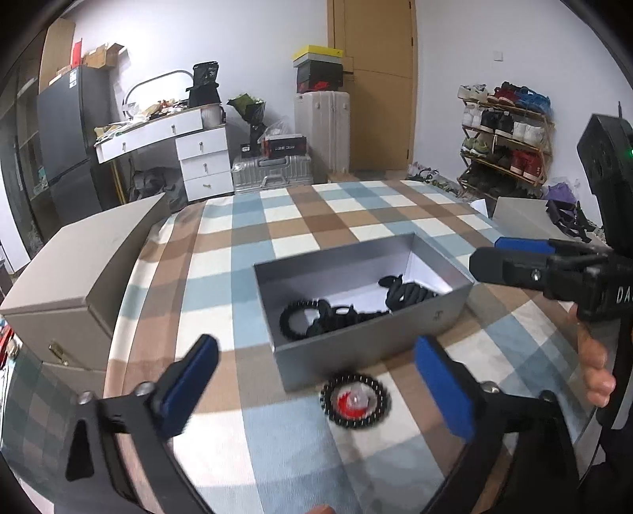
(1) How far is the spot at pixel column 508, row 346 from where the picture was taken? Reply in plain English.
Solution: Around 19.7 centimeters.
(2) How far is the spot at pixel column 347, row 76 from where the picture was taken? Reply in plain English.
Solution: Around 159.4 centimeters.
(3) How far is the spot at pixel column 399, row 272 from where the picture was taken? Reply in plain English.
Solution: Around 28.3 centimeters.
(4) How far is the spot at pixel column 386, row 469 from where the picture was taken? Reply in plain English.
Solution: Around 12.5 centimeters.
